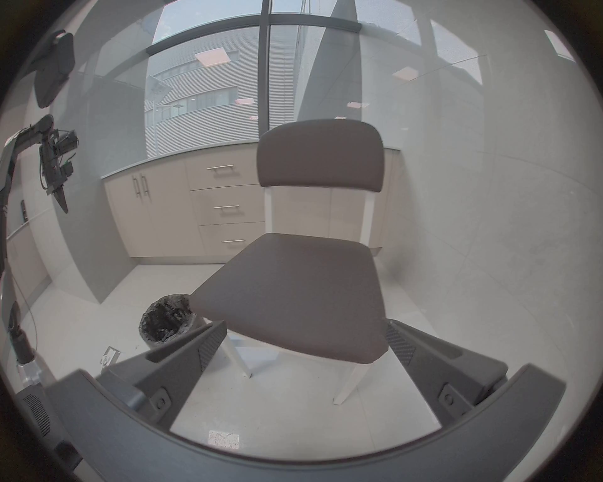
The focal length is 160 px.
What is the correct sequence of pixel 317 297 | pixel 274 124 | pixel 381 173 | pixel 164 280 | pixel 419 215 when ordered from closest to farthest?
1. pixel 317 297
2. pixel 381 173
3. pixel 419 215
4. pixel 164 280
5. pixel 274 124

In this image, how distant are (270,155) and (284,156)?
0.047m

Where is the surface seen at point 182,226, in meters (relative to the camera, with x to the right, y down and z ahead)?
(-0.768, -0.092, 0.911)

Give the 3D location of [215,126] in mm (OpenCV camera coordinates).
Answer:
(-674, -901, 1030)

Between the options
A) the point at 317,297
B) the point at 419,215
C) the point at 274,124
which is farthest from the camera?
the point at 274,124

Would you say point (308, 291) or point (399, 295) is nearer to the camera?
point (308, 291)

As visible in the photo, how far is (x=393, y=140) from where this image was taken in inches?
32.82

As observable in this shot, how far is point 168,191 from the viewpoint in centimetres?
79.9

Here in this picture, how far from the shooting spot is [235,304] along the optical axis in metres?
0.263

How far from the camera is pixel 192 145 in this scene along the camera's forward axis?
1074 mm

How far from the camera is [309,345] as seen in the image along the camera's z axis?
0.199 m

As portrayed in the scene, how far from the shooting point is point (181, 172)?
0.760m

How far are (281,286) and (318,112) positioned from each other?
4.553 feet

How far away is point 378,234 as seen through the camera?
1068 mm

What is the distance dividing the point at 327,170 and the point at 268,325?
41.3 cm

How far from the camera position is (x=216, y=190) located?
835 millimetres

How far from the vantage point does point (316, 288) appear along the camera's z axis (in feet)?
0.995

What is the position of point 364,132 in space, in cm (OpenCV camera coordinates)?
(17.4, -29.9, 38.1)

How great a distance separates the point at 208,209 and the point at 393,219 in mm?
1148

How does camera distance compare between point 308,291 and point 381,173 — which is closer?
point 308,291

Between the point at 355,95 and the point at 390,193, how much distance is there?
940mm

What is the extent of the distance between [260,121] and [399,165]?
1.025 meters

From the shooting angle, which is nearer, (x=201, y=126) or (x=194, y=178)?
(x=194, y=178)
